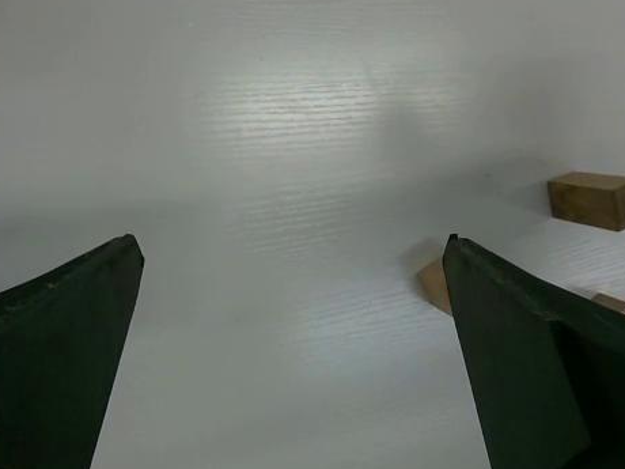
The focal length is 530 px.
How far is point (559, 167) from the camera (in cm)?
40.4
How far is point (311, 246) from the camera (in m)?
0.34
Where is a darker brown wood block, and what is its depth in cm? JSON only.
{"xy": [609, 201], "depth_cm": 35.5}
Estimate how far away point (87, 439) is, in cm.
11.3
